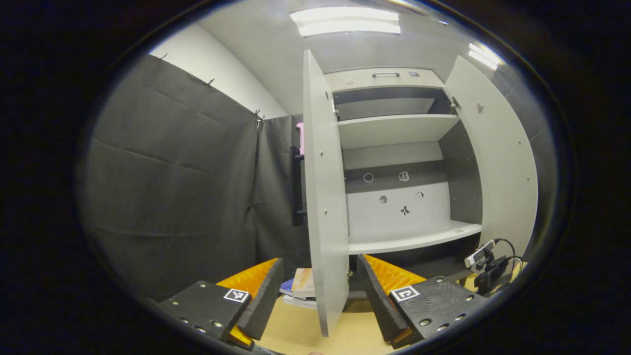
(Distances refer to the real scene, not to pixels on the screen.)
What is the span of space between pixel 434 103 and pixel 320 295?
91.2 cm

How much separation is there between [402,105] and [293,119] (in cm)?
95.7

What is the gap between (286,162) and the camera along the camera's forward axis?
121.0cm

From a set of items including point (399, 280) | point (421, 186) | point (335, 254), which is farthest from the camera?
point (421, 186)

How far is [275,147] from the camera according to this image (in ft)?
4.113

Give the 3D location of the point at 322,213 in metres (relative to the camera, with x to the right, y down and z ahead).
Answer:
(0.010, 0.057, 0.230)

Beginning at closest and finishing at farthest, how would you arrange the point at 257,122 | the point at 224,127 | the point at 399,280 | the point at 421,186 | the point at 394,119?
the point at 399,280, the point at 394,119, the point at 421,186, the point at 224,127, the point at 257,122

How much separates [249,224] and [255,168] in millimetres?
493

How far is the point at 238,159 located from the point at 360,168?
866 millimetres

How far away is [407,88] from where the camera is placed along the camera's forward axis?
470 millimetres

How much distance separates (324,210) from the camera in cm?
24.0

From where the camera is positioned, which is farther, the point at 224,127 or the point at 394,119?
the point at 224,127

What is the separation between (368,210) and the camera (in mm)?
683

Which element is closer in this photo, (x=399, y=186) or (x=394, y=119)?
(x=394, y=119)

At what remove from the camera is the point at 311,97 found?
256mm

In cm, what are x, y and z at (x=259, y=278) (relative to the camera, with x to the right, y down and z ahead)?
(-5.0, 10.0, 10.8)

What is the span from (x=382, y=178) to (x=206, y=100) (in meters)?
1.279

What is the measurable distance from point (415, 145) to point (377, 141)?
21.0cm

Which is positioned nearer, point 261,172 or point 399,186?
point 399,186

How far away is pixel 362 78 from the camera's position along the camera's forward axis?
1.717ft

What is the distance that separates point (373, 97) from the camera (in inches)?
22.56

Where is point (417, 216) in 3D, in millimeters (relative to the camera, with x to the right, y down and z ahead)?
(476, 197, 605)
